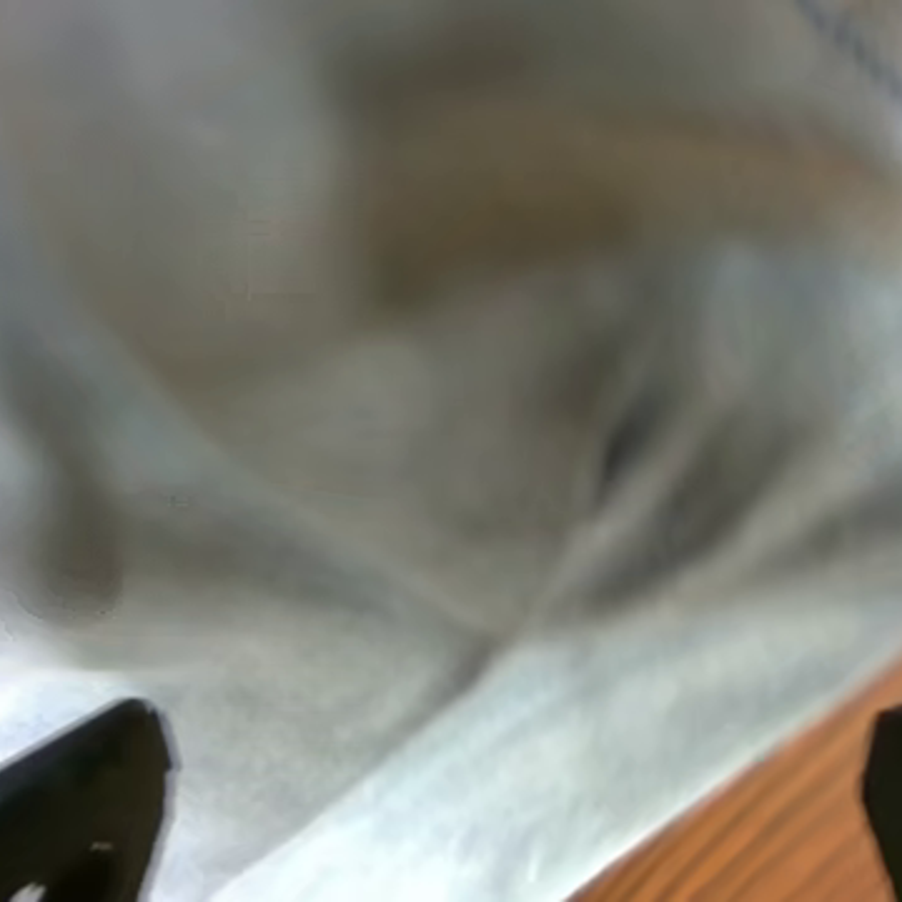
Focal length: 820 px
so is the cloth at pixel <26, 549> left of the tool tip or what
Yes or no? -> Yes.
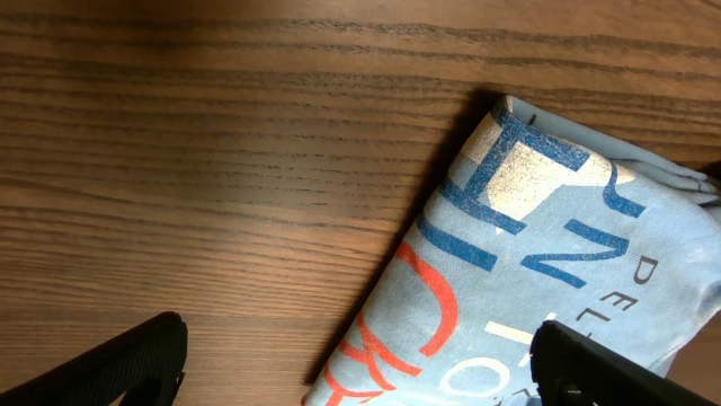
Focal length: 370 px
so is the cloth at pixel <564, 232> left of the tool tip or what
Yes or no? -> No.
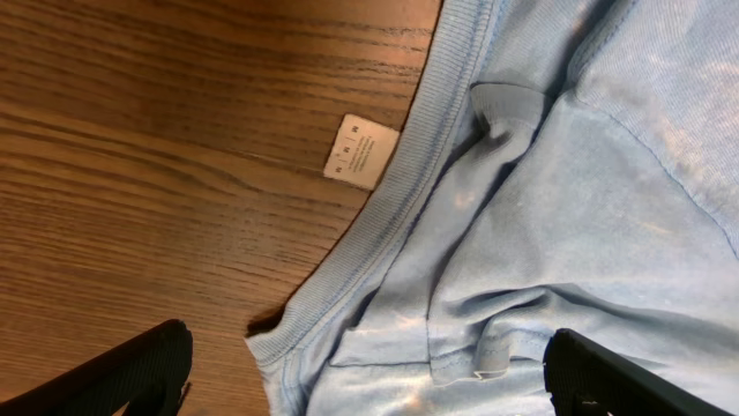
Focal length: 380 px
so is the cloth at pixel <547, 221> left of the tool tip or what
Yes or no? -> No.
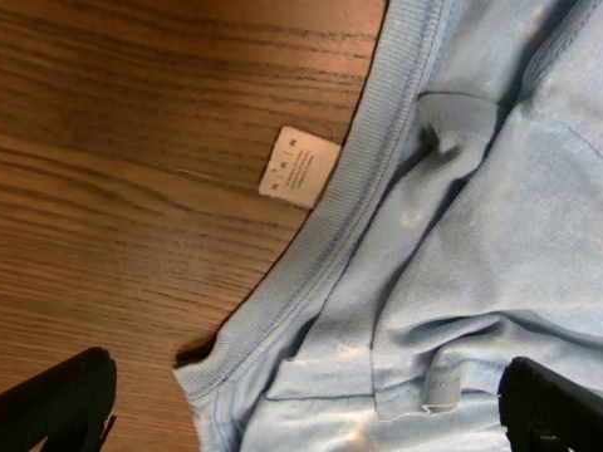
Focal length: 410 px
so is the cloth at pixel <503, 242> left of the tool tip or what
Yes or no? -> No.
